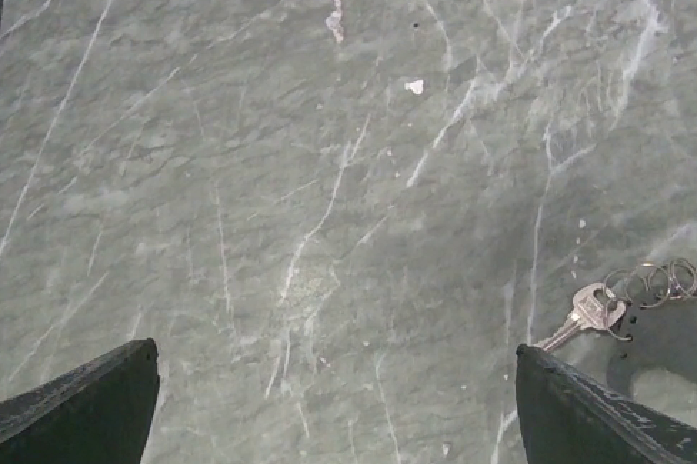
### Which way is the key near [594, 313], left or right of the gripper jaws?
Right.

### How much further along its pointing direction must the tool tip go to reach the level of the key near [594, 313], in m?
About 0.113 m.

